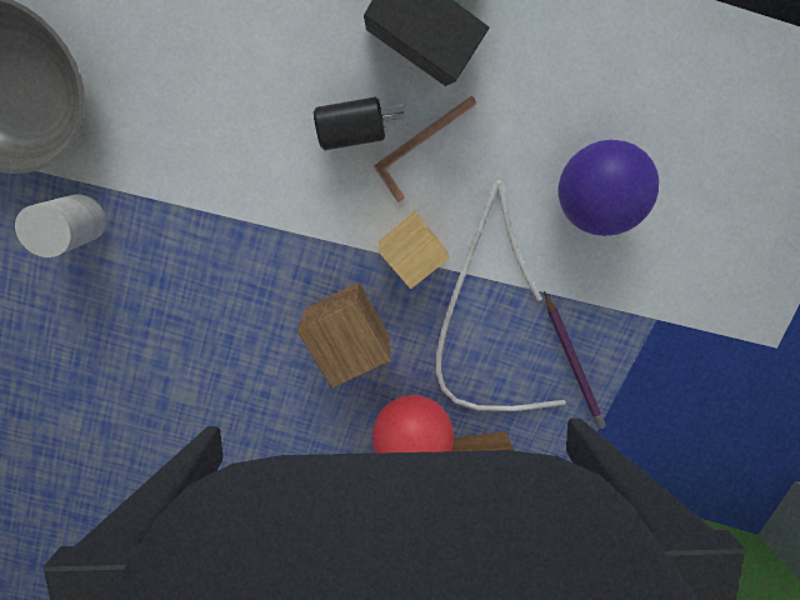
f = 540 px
Which direction along the image's vertical axis must the gripper shift to point at the block at (413,250)?
up

Which direction along the image's vertical axis must the gripper shift to point at the spot at (491,221)?
up

Which direction along the image's vertical axis must the gripper shift to point at the box at (428,34)?
up

